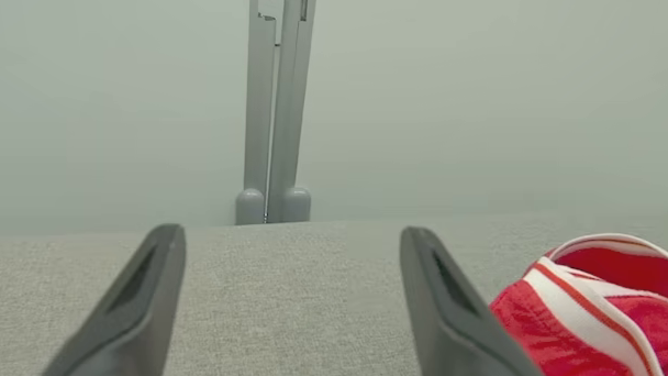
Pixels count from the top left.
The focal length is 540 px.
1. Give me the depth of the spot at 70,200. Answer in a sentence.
The image puts the spot at 70,200 at a depth of 0.664 m.
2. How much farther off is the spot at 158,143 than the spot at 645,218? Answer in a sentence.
The front-to-back separation from the spot at 645,218 back to the spot at 158,143 is 0.131 m.
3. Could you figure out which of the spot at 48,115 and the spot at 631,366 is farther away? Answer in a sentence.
Of the two, the spot at 48,115 and the spot at 631,366, the farther is the spot at 48,115.
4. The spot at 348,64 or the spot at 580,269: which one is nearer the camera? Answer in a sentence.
Depth-wise, of the spot at 348,64 and the spot at 580,269, the nearer is the spot at 580,269.
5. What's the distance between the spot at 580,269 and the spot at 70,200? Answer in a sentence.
The estimated distance from the spot at 70,200 to the spot at 580,269 is 0.609 m.
